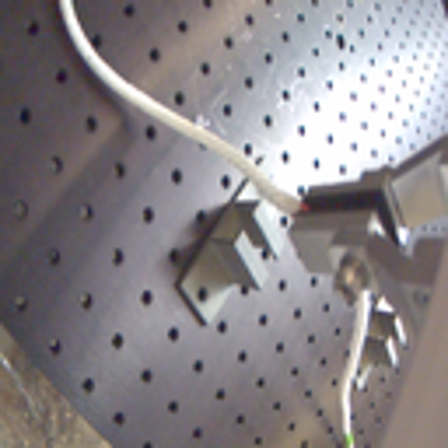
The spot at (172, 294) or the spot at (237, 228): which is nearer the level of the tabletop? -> It's the spot at (172, 294).
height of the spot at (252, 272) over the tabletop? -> It's 29 millimeters up.
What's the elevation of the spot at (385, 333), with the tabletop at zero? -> It's 20 millimeters up.
